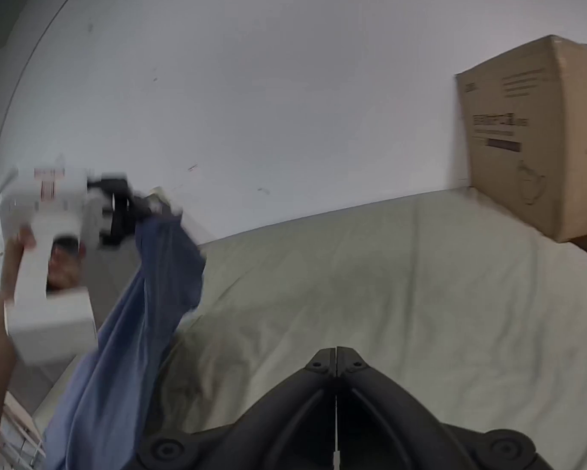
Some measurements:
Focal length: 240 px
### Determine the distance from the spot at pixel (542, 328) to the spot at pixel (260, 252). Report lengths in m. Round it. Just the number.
0.81

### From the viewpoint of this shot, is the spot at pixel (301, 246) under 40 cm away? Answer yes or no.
no

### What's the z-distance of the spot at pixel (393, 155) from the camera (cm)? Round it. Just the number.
92

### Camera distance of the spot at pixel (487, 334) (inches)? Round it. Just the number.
10

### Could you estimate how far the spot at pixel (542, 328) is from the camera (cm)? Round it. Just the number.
21

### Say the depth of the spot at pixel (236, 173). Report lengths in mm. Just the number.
1104

